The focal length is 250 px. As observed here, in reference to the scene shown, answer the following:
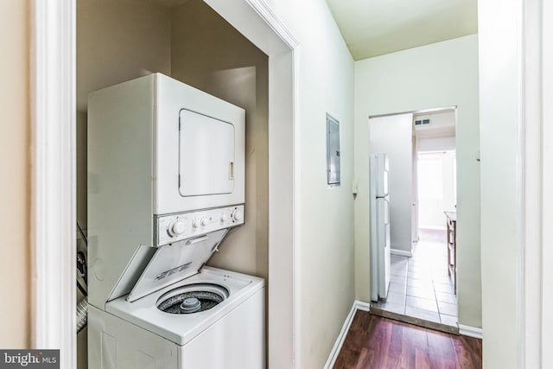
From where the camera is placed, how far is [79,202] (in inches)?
55.5

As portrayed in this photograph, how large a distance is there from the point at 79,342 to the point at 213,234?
0.96m

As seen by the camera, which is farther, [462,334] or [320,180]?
[462,334]

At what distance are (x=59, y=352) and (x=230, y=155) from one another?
1.13m

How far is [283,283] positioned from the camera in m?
1.37

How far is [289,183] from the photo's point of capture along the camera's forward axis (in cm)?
134

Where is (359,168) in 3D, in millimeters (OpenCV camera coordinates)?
(928, -175, 2760)

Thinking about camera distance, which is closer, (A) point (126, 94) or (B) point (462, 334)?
(A) point (126, 94)

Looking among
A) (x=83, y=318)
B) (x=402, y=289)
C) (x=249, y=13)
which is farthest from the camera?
(x=402, y=289)

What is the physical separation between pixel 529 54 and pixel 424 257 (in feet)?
15.5

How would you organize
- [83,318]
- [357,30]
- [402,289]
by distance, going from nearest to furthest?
1. [83,318]
2. [357,30]
3. [402,289]

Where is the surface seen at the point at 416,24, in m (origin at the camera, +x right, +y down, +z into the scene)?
(1.20, -1.37, 2.10)

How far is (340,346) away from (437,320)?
111cm

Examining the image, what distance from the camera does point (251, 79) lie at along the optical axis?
1.59 meters

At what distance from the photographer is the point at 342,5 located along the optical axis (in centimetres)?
188

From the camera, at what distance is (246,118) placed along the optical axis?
162 cm

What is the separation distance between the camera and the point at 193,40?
1815mm

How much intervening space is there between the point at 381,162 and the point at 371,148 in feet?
6.75

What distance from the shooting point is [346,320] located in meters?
2.39

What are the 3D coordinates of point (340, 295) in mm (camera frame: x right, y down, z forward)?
(587, 1008, 2238)

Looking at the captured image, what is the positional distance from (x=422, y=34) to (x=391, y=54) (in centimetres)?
35

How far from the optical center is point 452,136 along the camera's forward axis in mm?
5840

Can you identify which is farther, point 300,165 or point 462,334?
point 462,334
